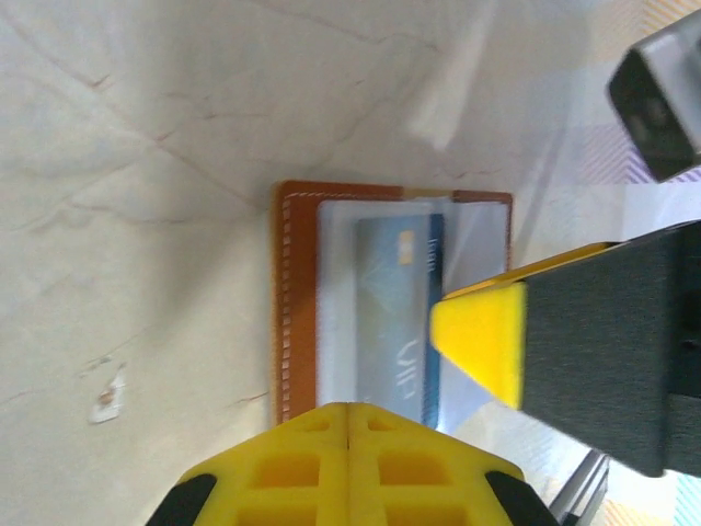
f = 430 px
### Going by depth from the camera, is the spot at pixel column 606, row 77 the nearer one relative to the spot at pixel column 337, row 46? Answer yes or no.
no

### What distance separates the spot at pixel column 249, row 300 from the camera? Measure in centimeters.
~10.9 cm

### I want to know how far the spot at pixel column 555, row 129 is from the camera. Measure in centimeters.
~29.2 cm

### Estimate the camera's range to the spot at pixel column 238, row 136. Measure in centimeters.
~10.3 cm

